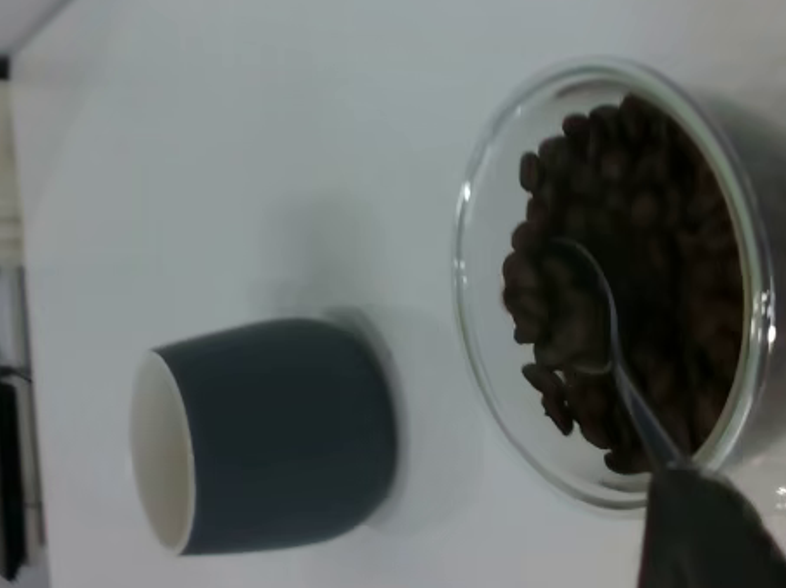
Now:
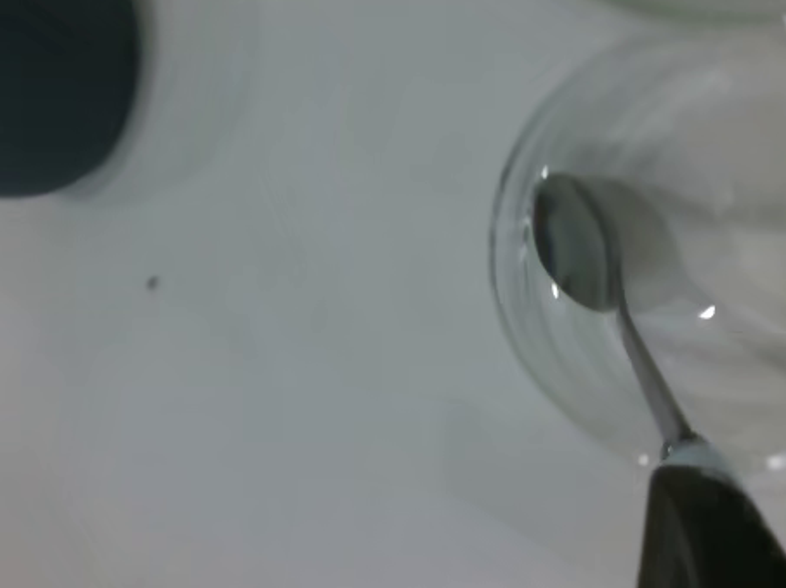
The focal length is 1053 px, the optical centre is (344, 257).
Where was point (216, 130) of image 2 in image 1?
[460, 483]
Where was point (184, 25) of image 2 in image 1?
[422, 396]
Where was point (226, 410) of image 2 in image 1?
out of view
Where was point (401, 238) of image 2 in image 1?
out of view
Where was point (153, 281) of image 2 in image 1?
out of view
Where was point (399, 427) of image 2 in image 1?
out of view
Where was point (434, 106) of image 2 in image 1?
hidden
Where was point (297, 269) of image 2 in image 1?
out of view
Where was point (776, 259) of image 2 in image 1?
out of view
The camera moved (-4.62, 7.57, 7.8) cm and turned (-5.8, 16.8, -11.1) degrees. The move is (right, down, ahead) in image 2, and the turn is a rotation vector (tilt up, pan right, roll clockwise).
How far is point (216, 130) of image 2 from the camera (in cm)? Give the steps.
Same point in image 1: (460, 483)
Lens distortion: small
Corrected for the turn = (460, 483) rotated by (5.8, -16.8, 11.1) degrees = (115, 364)
Shift in y = 364 - 130 = 234 px
Pixels from centre = 364 - 257 = 107 px
Depth = (focal length · move down - pixels from centre · move ahead) / shift = (1053 · 7.57 - 107 · 7.8) / 234 = (7971.21 - 834.6) / 234 = 7136.61 / 234 = 30.5 cm
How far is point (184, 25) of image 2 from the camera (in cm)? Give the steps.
Same point in image 1: (422, 396)
Lens distortion: small
Corrected for the turn = (422, 396) rotated by (5.8, -16.8, 11.1) degrees = (93, 273)
Shift in y = 273 - 25 = 248 px
Pixels from centre = 273 - 257 = 16 px
Depth = (focal length · move down - pixels from centre · move ahead) / shift = (1053 · 7.57 - 16 · 7.8) / 248 = (7971.21 - 124.8) / 248 = 7846.41 / 248 = 31.6 cm
